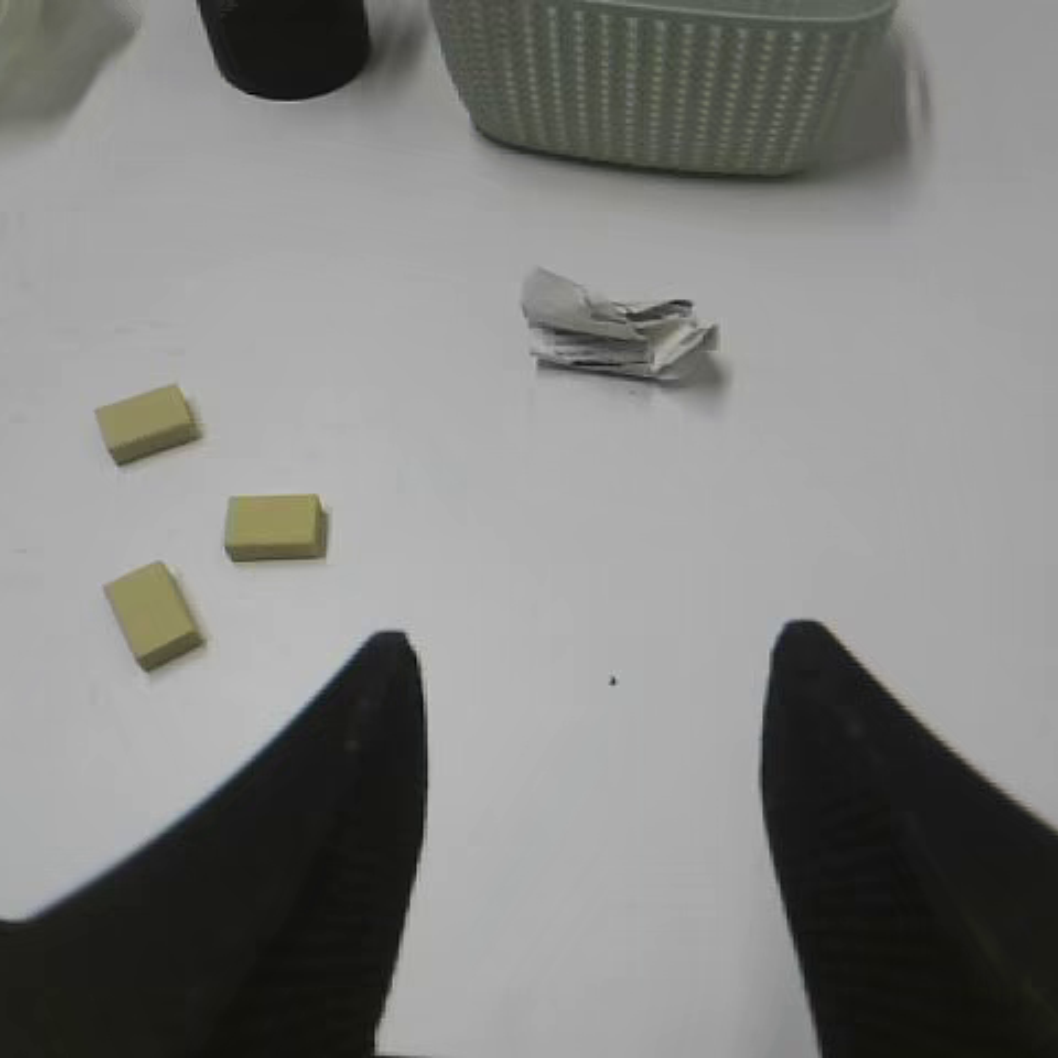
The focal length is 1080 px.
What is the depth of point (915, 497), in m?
0.400
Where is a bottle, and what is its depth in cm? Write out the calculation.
Pixel: (283, 49)
Edges: (214, 49), (369, 49)
Apparent size = 369 − 214 = 155 px
Real size ≈ 7.0 cm
Depth = focal length × real size / apparent size = 1080 × 7.0 / 155 = 48.8 cm
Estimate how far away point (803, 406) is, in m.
0.422
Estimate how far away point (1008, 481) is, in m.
0.405
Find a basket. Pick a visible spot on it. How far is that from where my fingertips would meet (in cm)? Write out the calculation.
Where the fingertips would meet: pixel (602, 715), depth ≈ 12.1 cm
Basket: pixel (719, 87), depth ≈ 44.1 cm
Ahead = object depth − fingertip depth = 44.1 − 12.1 = 32.0 cm
Right of the fingertips ≈ 4.4 cm
Down from the fingertips ≈ -18.9 cm
Straight-line distance = √(ahead² + right² + down²) = √(32.0² + 4.4² + (-18.9)²) = 37.4 cm
